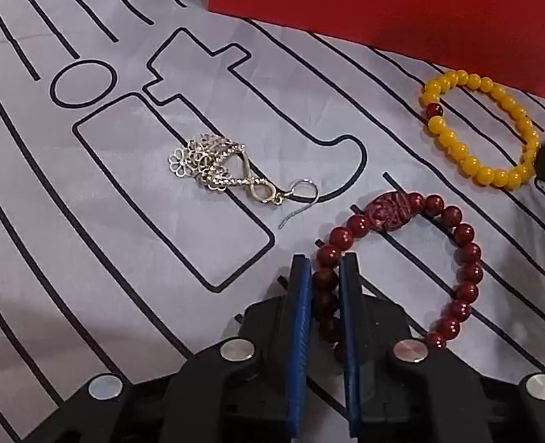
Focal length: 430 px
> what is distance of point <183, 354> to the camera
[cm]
12 cm
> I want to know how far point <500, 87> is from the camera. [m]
0.18 m
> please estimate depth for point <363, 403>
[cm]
7 cm
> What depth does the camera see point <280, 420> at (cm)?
7 cm
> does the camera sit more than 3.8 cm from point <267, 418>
yes
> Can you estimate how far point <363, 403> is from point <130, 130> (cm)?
12 cm
